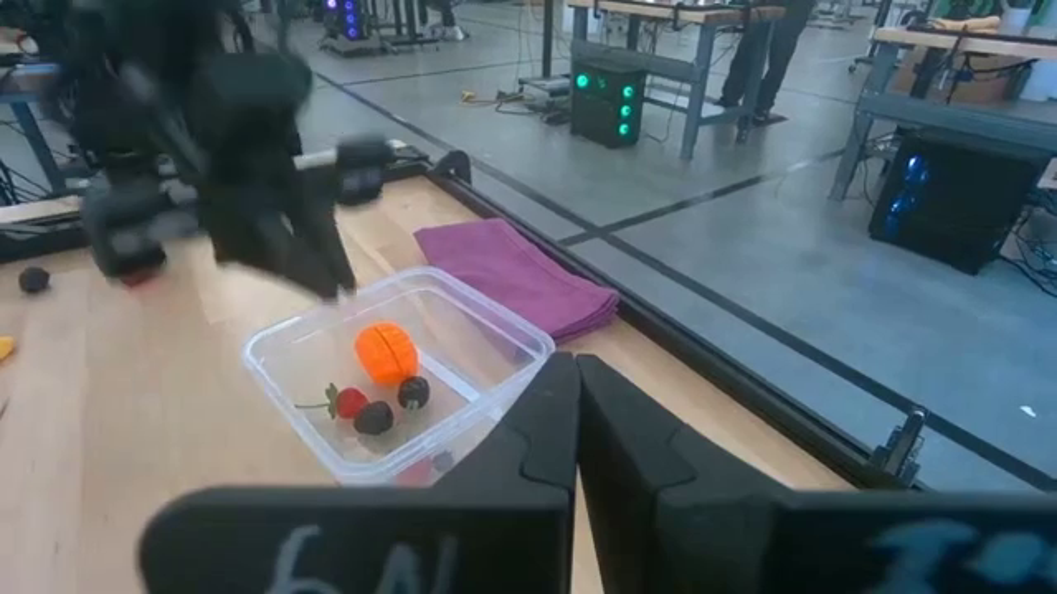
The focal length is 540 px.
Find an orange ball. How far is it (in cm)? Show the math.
Pixel: (388, 350)
Edge pixels: (371, 324), (401, 381)
Apparent span = sqrt((401 - 371)^2 + (381 - 324)^2) = 64 px
Physical span: about 5.3 cm
Depth = focal length * physical span / apparent span = 540 * 5.3 / 64 = 44.7 cm
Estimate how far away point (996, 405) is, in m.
1.661
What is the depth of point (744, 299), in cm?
210.4
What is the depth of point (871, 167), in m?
3.034
